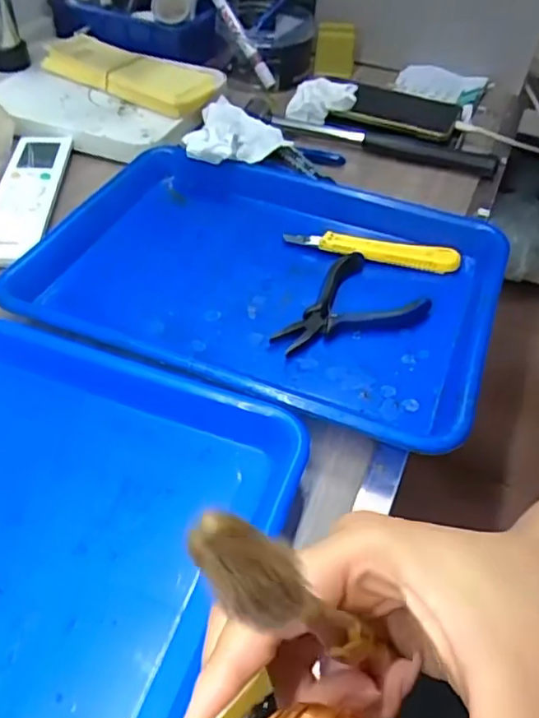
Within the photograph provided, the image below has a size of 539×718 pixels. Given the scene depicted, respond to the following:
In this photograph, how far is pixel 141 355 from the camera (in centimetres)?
37.8

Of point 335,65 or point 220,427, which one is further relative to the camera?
point 335,65

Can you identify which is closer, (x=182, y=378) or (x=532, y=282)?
(x=182, y=378)

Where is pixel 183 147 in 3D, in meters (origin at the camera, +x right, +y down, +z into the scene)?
(-0.078, -0.192, 0.548)

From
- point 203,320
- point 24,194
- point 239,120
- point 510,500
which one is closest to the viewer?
point 203,320

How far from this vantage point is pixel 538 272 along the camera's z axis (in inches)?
58.59

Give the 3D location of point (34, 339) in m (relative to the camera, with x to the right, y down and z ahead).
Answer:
(-0.149, -0.013, 0.381)

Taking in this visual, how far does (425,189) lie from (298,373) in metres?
0.31

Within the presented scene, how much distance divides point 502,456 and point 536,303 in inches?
18.00

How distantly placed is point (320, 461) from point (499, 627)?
8.13 inches

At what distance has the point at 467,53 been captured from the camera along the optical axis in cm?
89.7

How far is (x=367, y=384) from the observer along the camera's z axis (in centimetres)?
40.7

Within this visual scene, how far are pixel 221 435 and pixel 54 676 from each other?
0.15 metres

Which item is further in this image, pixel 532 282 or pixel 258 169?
pixel 532 282

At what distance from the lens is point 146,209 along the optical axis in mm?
519

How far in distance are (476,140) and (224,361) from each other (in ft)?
1.37

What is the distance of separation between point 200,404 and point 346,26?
1.922ft

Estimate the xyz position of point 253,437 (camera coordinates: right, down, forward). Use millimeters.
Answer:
(-9, 47, 360)

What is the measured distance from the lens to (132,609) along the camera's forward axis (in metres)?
0.29

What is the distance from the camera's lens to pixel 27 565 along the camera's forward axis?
0.31m

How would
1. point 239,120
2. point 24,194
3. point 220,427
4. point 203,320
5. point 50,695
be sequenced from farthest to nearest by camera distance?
point 239,120
point 24,194
point 203,320
point 220,427
point 50,695

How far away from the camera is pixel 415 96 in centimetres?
68.7

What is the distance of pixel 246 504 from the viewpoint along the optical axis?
1.103ft
